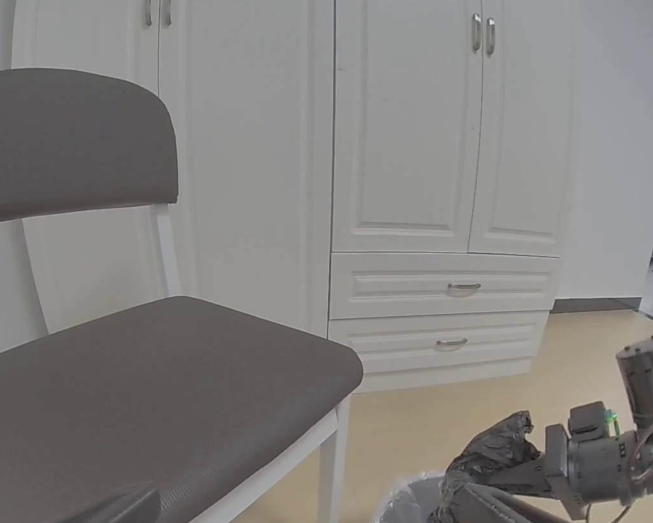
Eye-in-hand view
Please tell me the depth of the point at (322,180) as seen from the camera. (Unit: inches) 31.7in.
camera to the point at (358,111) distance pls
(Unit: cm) 78.5cm.
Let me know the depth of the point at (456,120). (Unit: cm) 83.5cm.
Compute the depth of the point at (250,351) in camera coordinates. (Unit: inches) 13.4in.
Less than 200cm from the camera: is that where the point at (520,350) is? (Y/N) Y.
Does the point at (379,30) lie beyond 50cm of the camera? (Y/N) Y.
